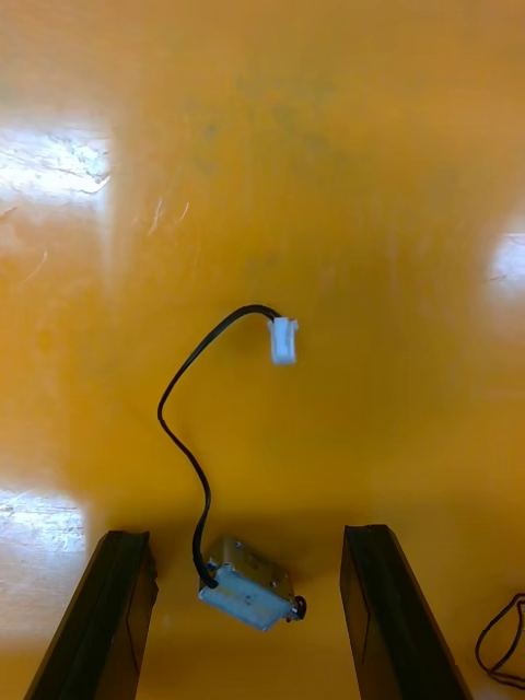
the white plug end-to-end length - 10 millimeters
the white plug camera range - 89 millimeters
